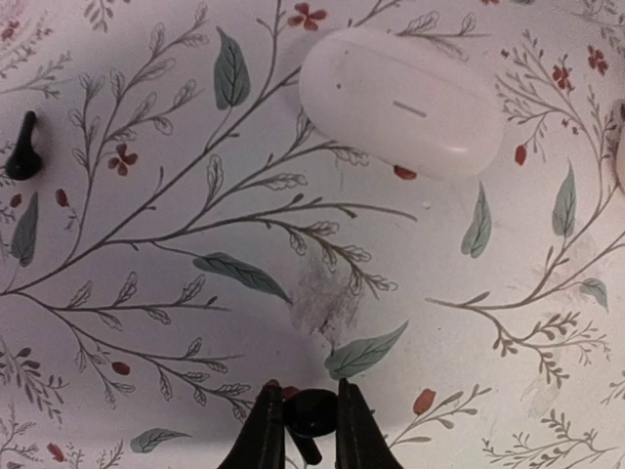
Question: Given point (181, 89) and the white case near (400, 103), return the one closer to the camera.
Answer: Point (181, 89) and the white case near (400, 103) differ in depth, and the closer of them is the white case near (400, 103).

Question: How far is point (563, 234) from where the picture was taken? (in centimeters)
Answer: Point (563, 234) appears at a camera distance of 10.8cm.

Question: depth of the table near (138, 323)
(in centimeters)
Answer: From the lens, the table near (138, 323) is about 10.8cm away.

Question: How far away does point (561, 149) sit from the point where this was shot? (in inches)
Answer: Point (561, 149) sits 4.3in from the camera.

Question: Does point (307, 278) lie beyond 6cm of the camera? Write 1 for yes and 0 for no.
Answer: 1

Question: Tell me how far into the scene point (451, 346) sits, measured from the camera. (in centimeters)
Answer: The distance from the camera to point (451, 346) is 10.8cm.

